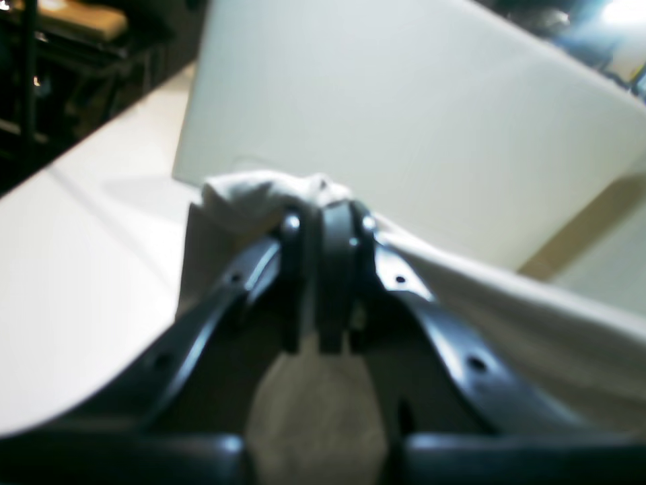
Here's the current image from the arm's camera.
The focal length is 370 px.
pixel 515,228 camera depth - 72.3 cm
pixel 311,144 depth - 64.2 cm
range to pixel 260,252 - 9.5 cm
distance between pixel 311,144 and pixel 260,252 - 57.4 cm
